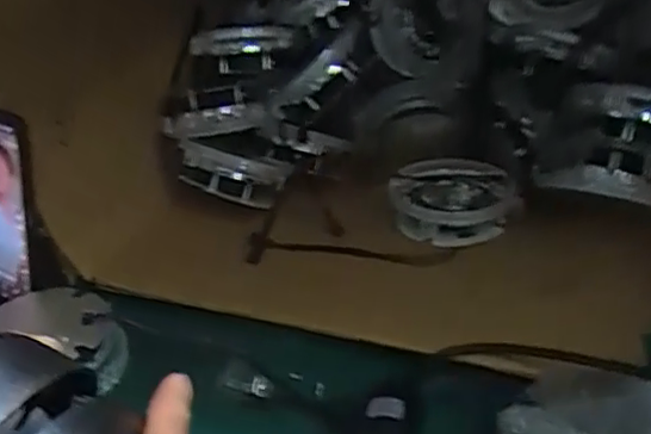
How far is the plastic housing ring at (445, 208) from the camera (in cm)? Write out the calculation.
Edge pixels: (389, 201), (519, 201)
Physical size ≈ 12.5 cm
Size in pixels = 519 - 389 = 130 px
Focal length ≈ 740 px
Distance = focal length × physical size / size in pixels = 740 × 12.5 / 130 = 71.2 cm
